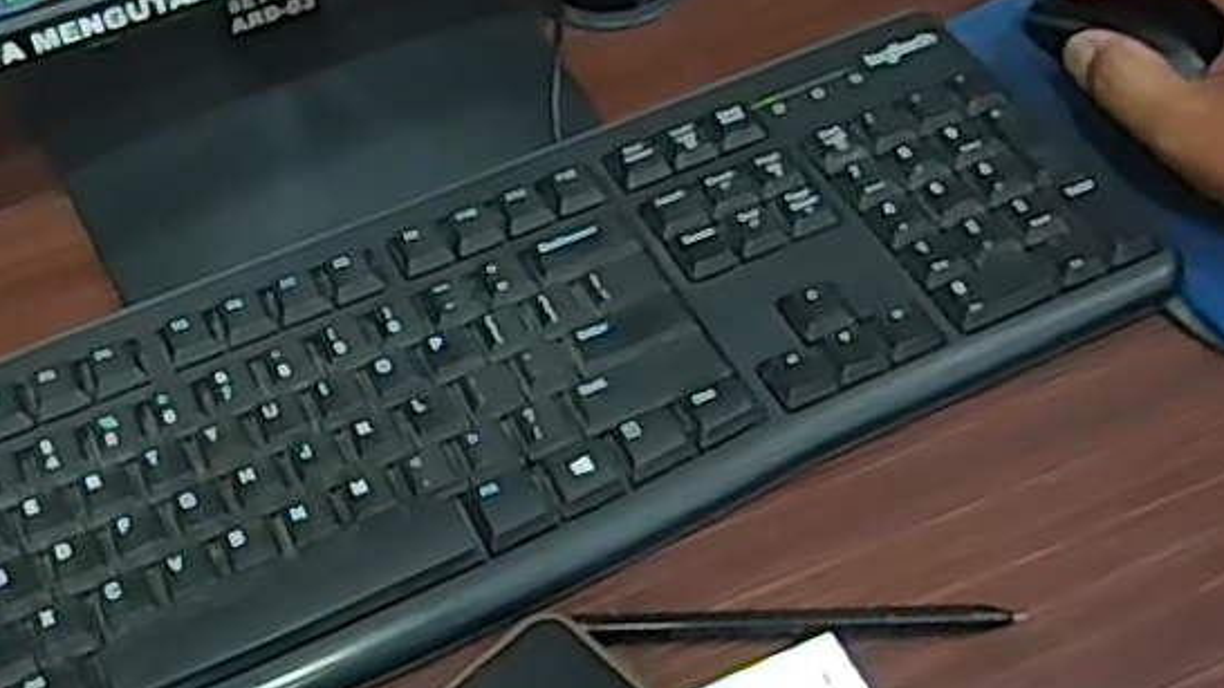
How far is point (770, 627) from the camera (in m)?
0.38
